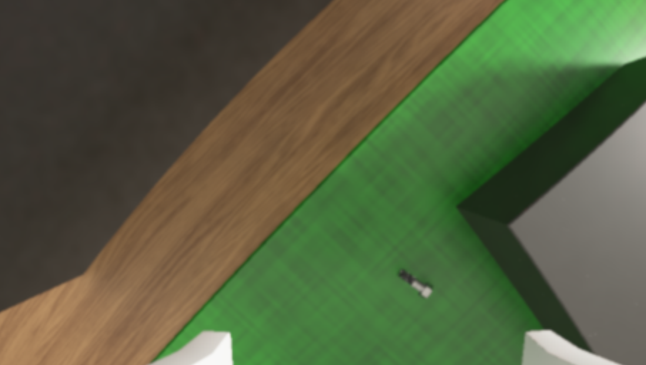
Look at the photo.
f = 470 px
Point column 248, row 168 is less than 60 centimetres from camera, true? no
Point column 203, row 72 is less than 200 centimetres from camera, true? yes
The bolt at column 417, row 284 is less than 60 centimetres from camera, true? yes
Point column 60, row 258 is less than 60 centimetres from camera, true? no
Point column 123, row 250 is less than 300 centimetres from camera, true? yes
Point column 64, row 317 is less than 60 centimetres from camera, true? no
